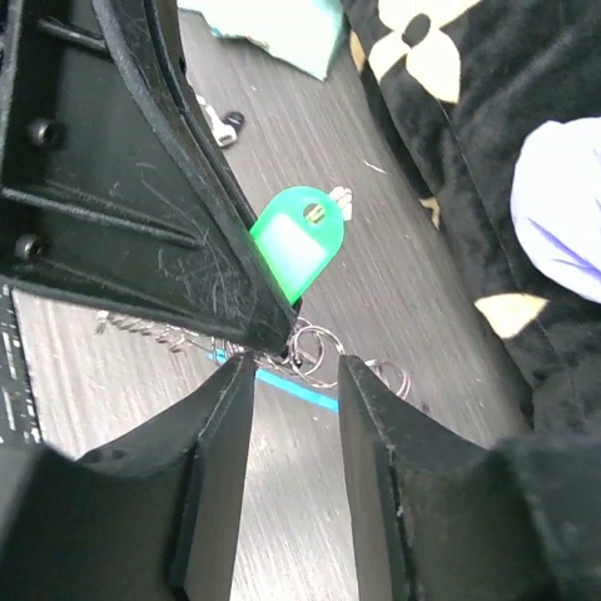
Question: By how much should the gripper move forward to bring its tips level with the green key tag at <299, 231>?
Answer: roughly 1.9cm

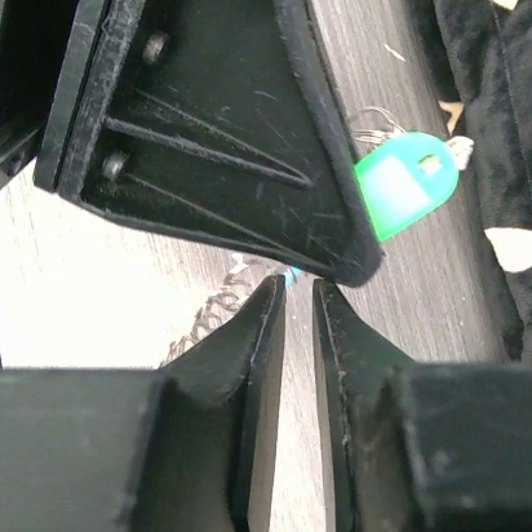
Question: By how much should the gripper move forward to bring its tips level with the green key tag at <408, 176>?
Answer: roughly 1.0cm

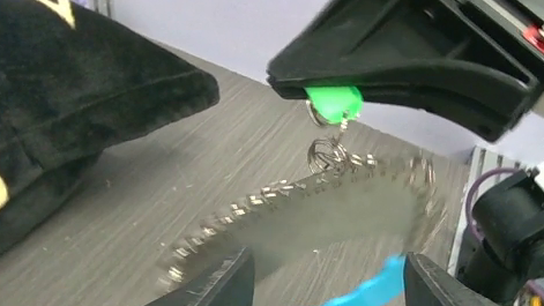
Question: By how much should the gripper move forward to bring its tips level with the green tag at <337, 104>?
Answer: roughly 9.5cm

